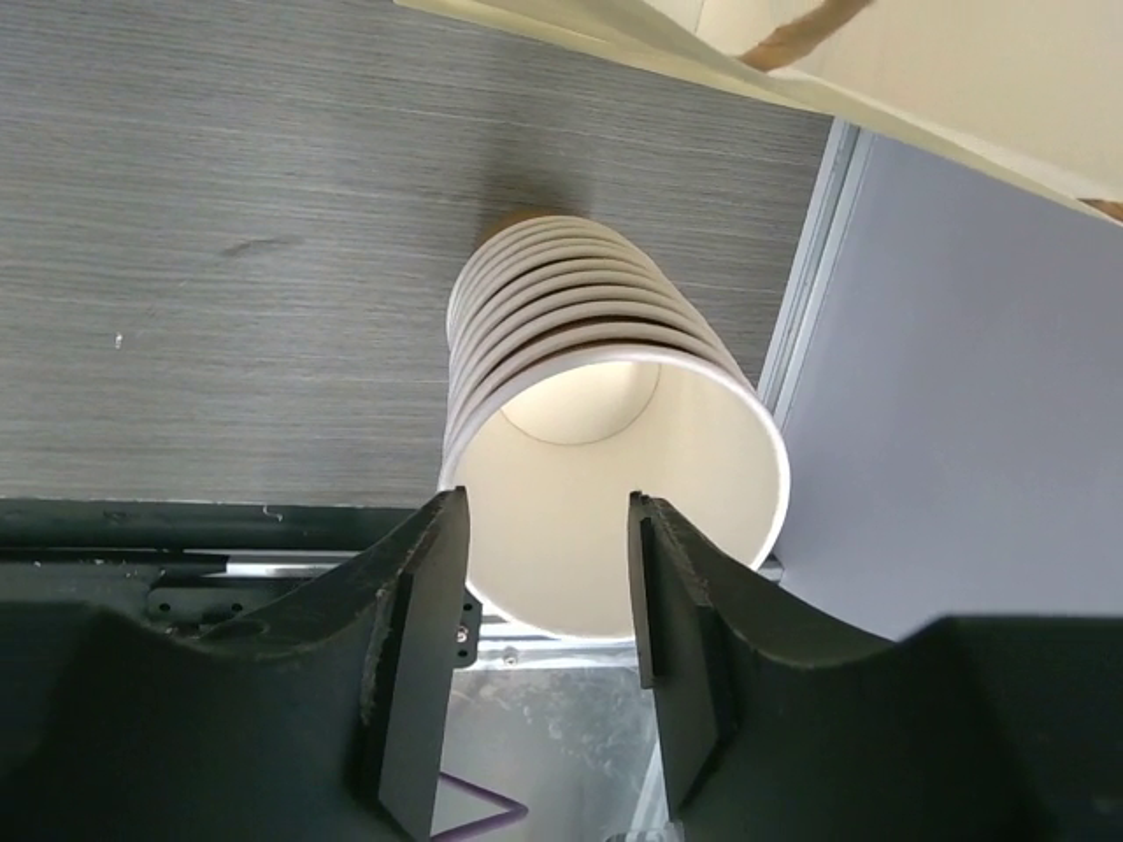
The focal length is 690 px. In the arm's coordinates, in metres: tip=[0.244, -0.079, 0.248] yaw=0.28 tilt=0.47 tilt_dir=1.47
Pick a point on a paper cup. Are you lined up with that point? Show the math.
Paper cup: pixel (593, 395)
Going straight down, the gripper lands at: (475, 265)
Gap right in the image ≈ 0.032 m
Gap up in the image ≈ -0.018 m
Image right, in the arm's axes = (cos(yaw), sin(yaw)) = (cos(0.28), sin(0.28)) = (0.961, 0.276)
Image up, in the arm's axes = (-sin(yaw), cos(yaw)) = (-0.276, 0.961)
Move = gap right * image right + gap up * image up = 0.032 * (0.961, 0.276) + (-0.018) * (-0.276, 0.961) = (0.036, -0.008) m
Goal = tip + move = (0.244, -0.079) + (0.036, -0.008) = (0.280, -0.087) m
Distance to move = sqrt(0.036^2 + (-0.008)^2) = 0.037 m
Lined up (within 0.02 m)? 0.037 >= 0.02, so no
